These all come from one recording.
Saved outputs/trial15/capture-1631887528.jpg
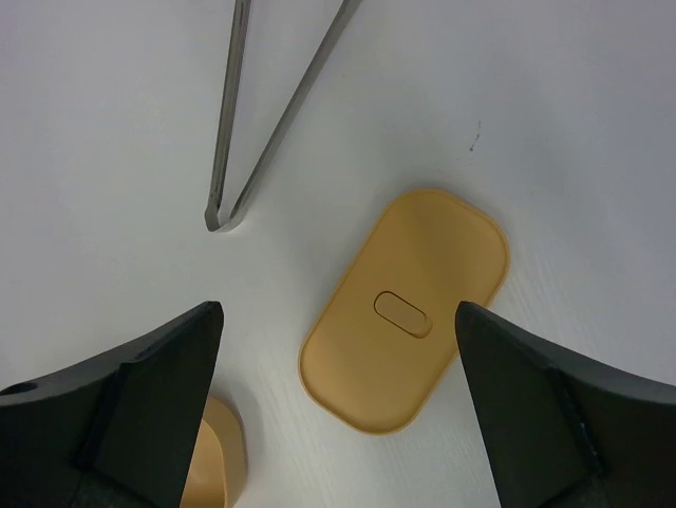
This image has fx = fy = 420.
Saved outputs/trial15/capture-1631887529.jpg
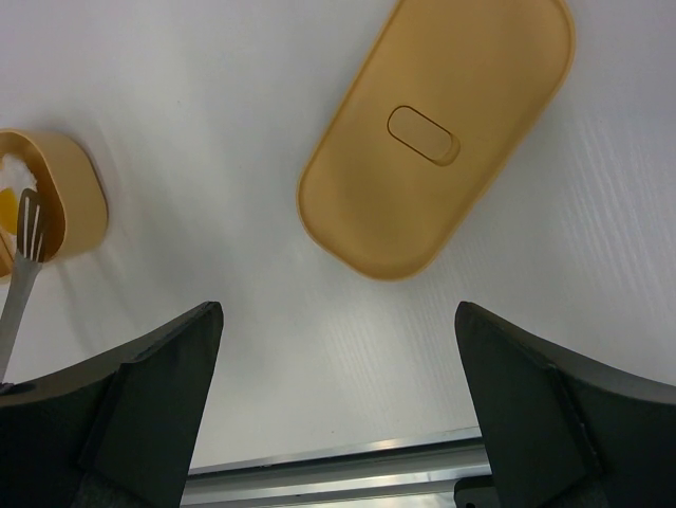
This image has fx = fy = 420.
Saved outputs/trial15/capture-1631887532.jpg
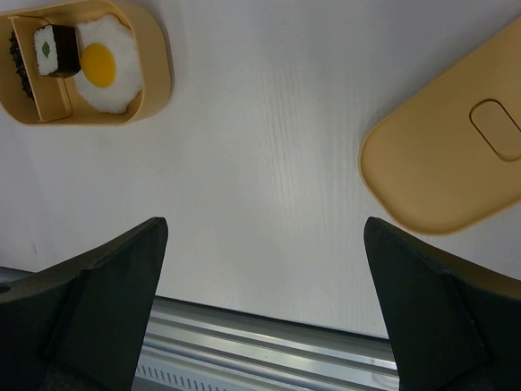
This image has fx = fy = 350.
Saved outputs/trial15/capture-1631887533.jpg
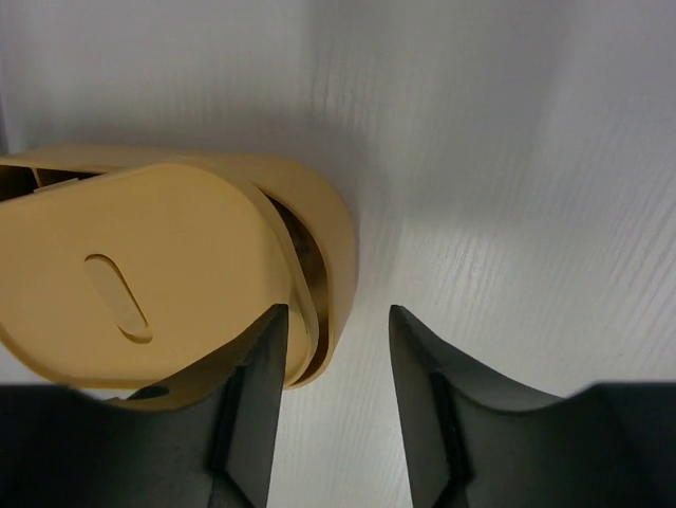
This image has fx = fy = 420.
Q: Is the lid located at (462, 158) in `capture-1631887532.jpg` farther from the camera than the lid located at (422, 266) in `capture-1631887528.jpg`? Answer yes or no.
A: no
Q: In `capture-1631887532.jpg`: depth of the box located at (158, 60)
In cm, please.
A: 29.1 centimeters
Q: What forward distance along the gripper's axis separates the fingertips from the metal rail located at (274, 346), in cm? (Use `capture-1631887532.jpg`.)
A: 2.5 centimeters
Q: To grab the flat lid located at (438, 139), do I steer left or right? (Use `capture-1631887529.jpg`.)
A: right
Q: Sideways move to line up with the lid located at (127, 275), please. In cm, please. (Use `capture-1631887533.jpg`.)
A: 8.9 centimeters left
